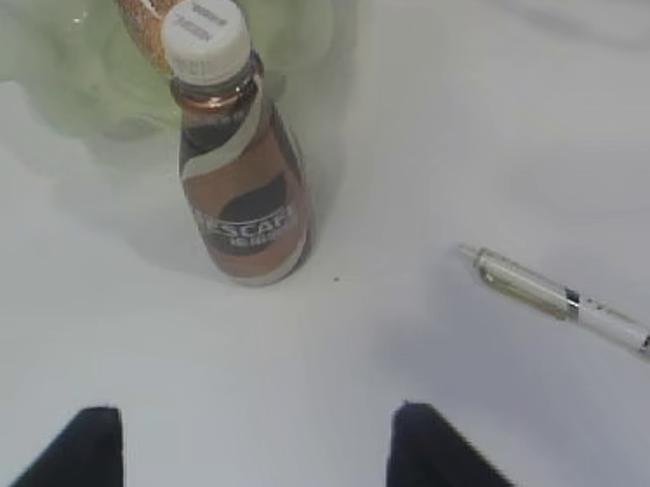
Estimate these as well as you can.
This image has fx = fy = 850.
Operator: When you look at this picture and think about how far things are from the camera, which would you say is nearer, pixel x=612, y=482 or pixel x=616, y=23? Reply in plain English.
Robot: Between pixel x=612, y=482 and pixel x=616, y=23, the one that comes first in depth is pixel x=612, y=482.
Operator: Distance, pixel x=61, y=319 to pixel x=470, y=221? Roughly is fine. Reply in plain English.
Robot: A string stretched from pixel x=61, y=319 to pixel x=470, y=221 would measure 22 cm.
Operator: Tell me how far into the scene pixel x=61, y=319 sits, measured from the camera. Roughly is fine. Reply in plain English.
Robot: Judging by eye, pixel x=61, y=319 is 44 cm from the camera.
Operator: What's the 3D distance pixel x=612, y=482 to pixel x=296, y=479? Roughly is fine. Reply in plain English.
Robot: The 3D distance between pixel x=612, y=482 and pixel x=296, y=479 comes to 13 cm.
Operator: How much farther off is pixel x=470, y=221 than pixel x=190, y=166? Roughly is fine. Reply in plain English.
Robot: Along the depth axis, pixel x=470, y=221 lies beyond pixel x=190, y=166 by 9 cm.
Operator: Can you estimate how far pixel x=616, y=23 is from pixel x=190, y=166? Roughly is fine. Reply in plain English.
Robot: The distance of pixel x=190, y=166 from pixel x=616, y=23 is about 27 cm.
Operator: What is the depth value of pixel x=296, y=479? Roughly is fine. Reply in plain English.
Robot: The camera is separated from pixel x=296, y=479 by 39 cm.
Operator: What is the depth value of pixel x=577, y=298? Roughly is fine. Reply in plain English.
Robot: The camera is separated from pixel x=577, y=298 by 41 cm.
